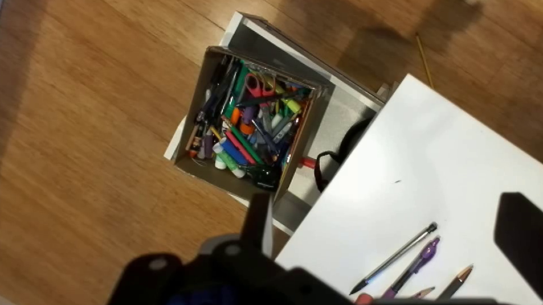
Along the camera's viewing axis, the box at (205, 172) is eighty centimetres out.
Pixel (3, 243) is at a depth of one hundred seventy-six centimetres.
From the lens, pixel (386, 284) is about fifty-one centimetres away.
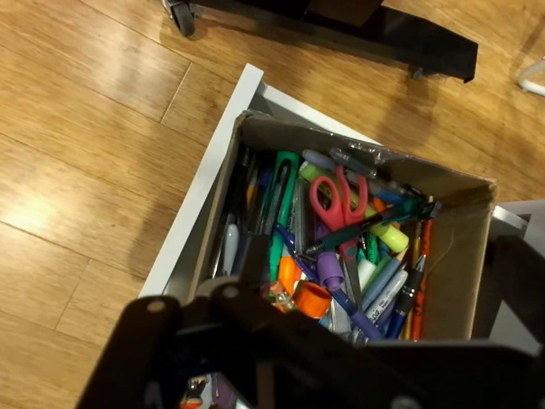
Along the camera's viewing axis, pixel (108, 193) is seventy-nine centimetres out.
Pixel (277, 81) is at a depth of eighty-five centimetres.
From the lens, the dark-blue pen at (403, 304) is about thirty-four centimetres away.
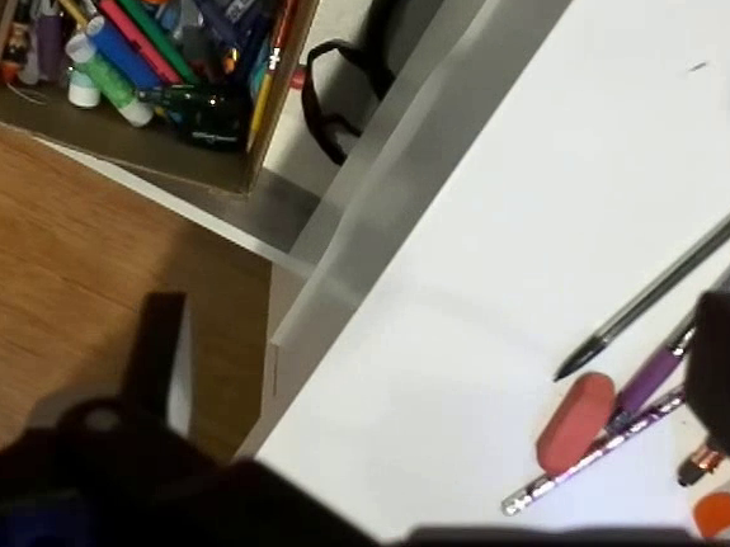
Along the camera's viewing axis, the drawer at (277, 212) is eighty centimetres out.
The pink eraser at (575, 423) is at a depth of forty-nine centimetres.
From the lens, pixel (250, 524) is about nine centimetres away.
